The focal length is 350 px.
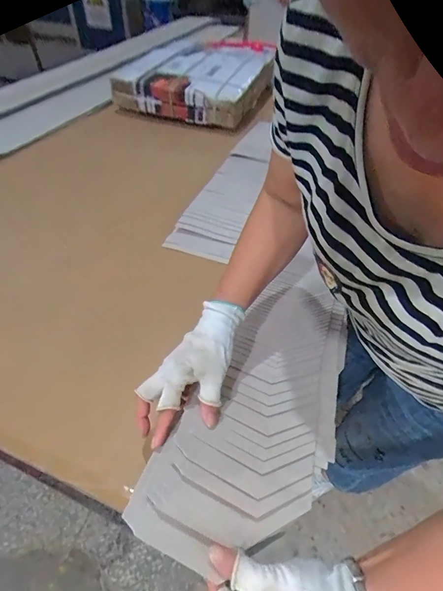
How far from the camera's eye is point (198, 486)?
1.152ft

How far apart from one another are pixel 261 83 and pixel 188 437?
1178 millimetres

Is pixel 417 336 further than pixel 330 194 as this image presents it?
No

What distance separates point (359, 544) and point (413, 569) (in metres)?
0.863

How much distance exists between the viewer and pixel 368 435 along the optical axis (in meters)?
0.607

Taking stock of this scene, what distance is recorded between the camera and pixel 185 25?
84.98 inches

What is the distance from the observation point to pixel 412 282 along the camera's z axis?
0.253m

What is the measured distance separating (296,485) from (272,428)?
0.216 ft

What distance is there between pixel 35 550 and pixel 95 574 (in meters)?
0.177

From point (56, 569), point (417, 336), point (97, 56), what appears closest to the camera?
point (417, 336)

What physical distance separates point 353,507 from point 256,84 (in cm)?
135.2

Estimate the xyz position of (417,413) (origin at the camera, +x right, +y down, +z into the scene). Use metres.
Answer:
(0.289, 0.174, 0.508)

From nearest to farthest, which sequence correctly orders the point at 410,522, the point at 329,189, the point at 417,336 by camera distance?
the point at 417,336, the point at 329,189, the point at 410,522

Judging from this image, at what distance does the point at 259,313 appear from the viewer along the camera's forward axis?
0.565 meters

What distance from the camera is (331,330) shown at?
554 mm

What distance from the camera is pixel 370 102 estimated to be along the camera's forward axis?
242 mm

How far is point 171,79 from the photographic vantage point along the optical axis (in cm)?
107.8

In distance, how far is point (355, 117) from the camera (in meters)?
0.250

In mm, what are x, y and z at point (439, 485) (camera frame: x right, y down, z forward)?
(653, 569, 1033)

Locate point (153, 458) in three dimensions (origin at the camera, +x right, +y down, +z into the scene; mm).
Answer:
(-72, 172, 365)

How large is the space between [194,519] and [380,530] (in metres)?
0.934

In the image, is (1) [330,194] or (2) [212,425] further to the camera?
(2) [212,425]

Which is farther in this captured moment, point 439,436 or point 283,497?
point 439,436
